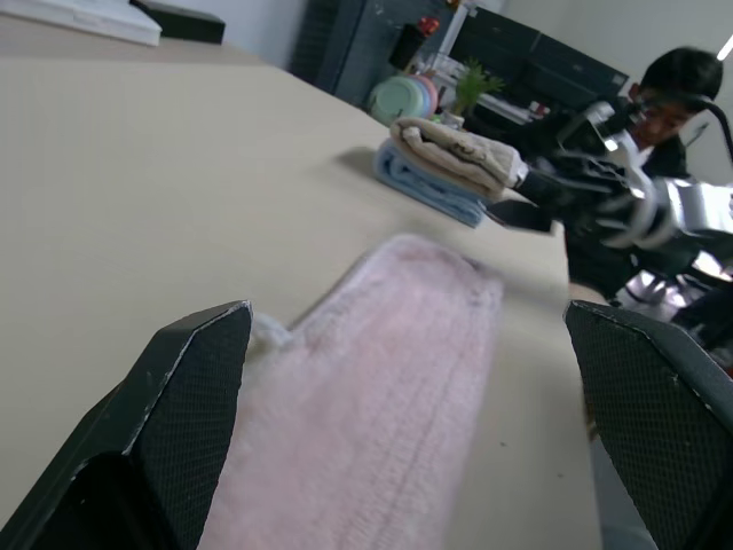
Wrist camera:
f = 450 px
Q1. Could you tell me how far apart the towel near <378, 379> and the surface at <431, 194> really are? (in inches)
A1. Best guess: 13.9 in.

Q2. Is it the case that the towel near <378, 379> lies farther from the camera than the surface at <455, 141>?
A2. No

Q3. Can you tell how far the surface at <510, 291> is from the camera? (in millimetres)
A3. Looks like 436 mm.

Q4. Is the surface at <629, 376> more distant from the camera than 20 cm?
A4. No

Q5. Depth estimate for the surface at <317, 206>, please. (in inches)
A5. Its depth is about 16.6 in.

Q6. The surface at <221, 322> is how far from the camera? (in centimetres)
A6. I'd say 8.7 cm.

